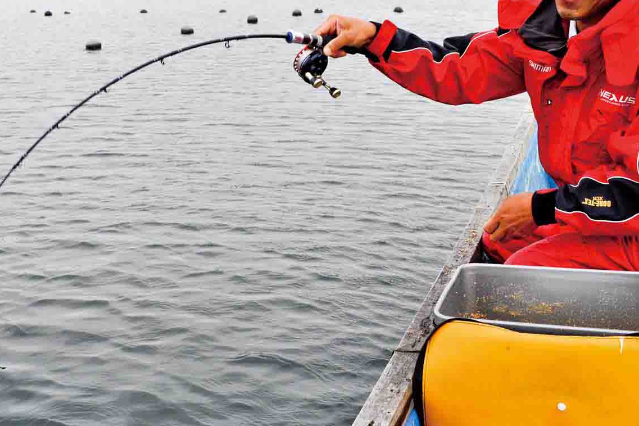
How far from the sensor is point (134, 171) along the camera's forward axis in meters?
11.1

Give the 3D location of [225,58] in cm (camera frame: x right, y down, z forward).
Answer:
(-301, -494, 2498)

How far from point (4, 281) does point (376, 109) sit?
927 cm

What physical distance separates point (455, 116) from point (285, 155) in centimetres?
423

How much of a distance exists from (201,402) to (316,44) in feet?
9.66

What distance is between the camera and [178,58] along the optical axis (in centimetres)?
2570

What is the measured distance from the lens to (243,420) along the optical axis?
17.5ft

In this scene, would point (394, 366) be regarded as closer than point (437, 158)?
Yes

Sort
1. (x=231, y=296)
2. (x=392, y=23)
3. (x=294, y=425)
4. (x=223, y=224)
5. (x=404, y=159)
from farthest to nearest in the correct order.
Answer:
1. (x=404, y=159)
2. (x=223, y=224)
3. (x=231, y=296)
4. (x=294, y=425)
5. (x=392, y=23)

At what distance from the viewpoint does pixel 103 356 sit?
605 cm

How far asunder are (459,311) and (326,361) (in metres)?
3.07

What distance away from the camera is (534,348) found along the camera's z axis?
2.45 m

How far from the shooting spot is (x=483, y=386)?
2534mm

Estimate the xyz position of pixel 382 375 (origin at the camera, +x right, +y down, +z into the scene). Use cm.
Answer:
(26, 66, 319)

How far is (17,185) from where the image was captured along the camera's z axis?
10444mm

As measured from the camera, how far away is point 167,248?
8.15m

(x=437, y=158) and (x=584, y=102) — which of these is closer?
(x=584, y=102)

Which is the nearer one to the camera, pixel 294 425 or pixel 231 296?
pixel 294 425

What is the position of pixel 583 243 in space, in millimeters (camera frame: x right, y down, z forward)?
(1055, 122, 3125)

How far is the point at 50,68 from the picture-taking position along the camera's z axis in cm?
2367

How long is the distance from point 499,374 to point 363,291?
469cm

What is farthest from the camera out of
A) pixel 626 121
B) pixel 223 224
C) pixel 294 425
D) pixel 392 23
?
pixel 223 224

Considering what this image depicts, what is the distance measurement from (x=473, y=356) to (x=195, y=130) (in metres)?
11.8
